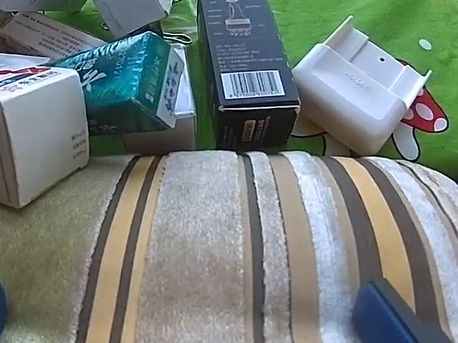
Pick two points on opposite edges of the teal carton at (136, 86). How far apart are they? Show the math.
Real size ≈ 4.0 cm
Opposite edges: (85, 104), (182, 71)
Size in pixels = √((182 − 85)² + (104 − 71)²) = 102 px
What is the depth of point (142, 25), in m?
0.21
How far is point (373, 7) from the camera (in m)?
0.26
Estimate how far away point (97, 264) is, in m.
0.11
